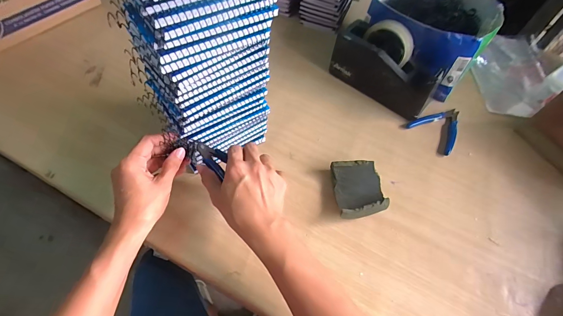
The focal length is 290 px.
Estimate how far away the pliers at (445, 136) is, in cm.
56.4
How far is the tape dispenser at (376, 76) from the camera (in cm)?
56.6
